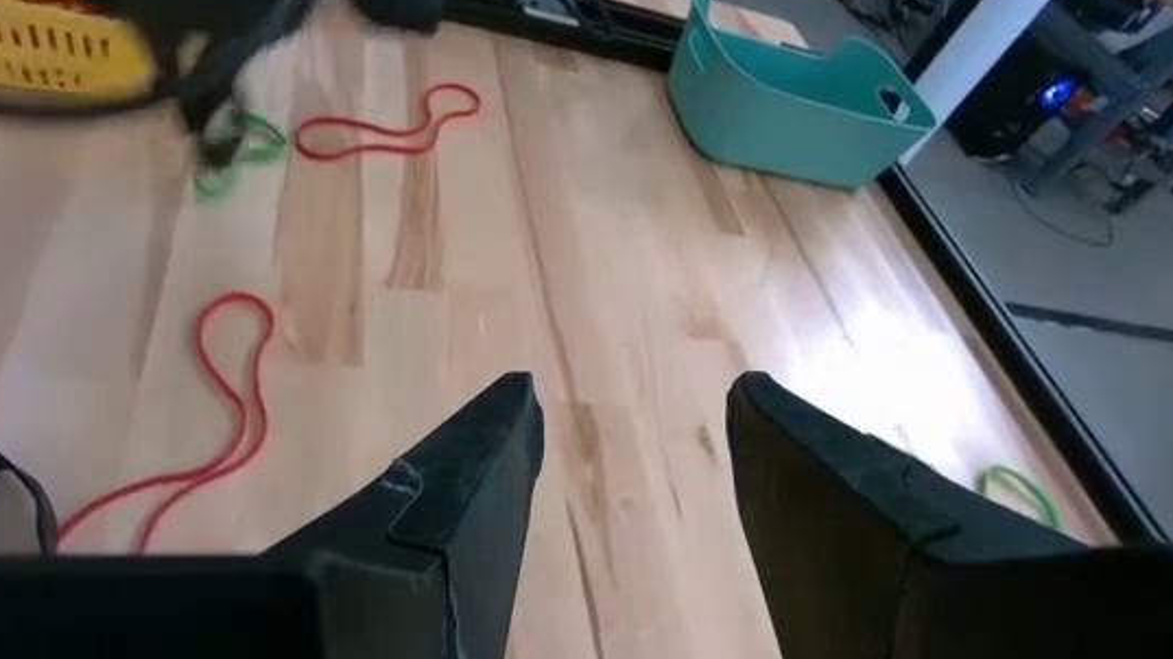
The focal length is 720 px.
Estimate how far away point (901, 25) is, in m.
3.750
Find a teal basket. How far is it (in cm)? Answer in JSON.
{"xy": [796, 114], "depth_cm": 51.3}
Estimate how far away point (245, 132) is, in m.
0.393
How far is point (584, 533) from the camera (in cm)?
30.9
